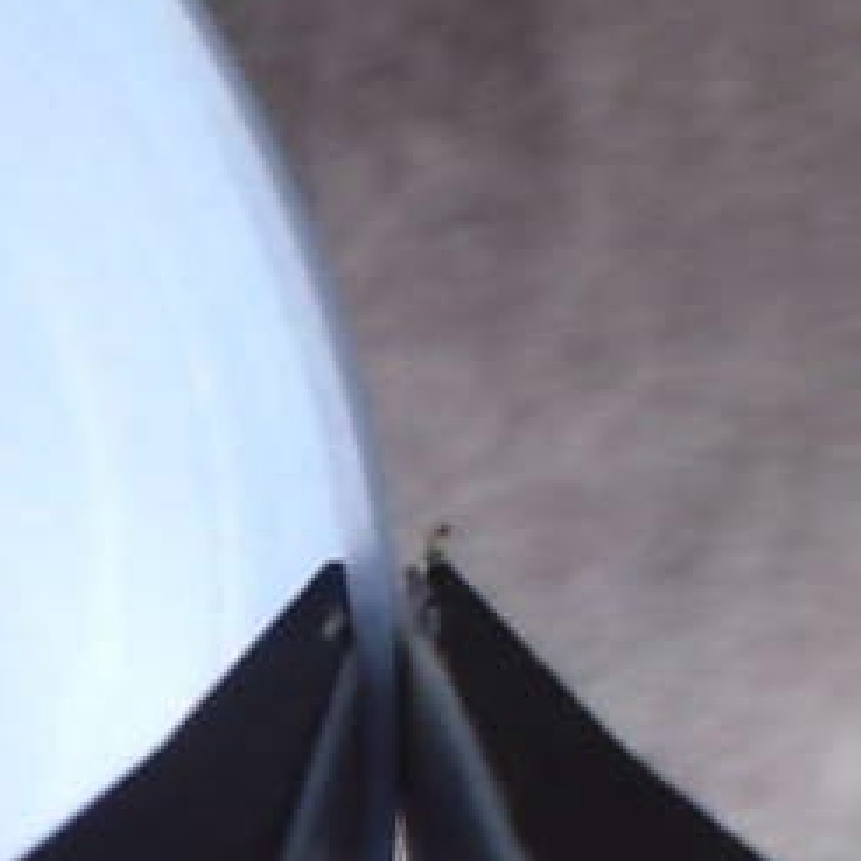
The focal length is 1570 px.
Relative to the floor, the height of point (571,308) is 0.0 cm.
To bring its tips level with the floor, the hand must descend 10.7 cm.
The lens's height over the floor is 21.5 cm.
